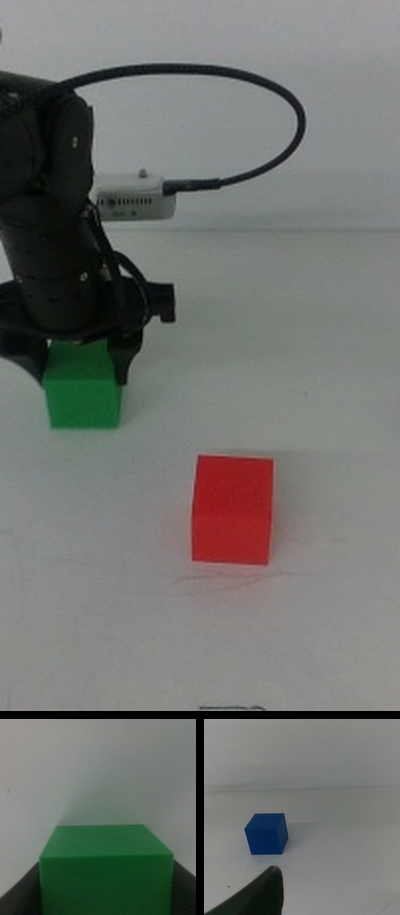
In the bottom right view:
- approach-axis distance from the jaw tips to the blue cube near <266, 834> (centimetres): 26
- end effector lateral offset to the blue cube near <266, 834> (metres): 0.12 left
